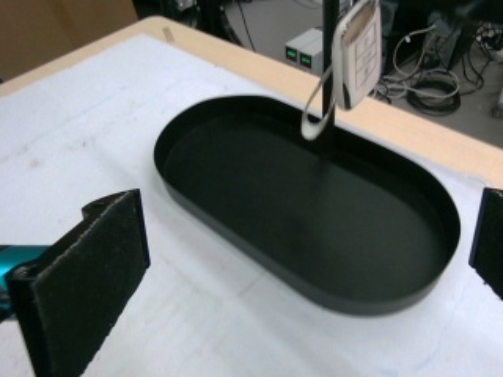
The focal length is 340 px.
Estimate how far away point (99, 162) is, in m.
0.375
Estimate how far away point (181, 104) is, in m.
0.434
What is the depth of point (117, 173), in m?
0.362
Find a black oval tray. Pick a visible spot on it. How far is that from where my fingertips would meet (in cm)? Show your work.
Where the fingertips would meet: pixel (298, 208), depth: about 11.2 cm
Black oval tray: pixel (341, 217), depth: about 30.4 cm
Forward = object depth - fingertip depth = 30.4 - 11.2 = 19.2 cm
Right of the fingertips: about 5.4 cm
Down from the fingertips: about 2.0 cm
Distance = sqrt(forward^2 + right^2 + down^2) = sqrt(19.2^2 + 5.4^2 + 2.0^2) = 20.0 cm
